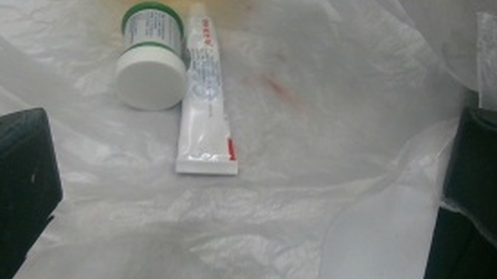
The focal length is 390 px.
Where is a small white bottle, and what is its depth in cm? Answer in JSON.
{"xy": [152, 69], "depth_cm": 21.5}
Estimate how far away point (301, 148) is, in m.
0.237
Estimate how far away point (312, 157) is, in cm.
23.4
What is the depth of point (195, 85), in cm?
24.0
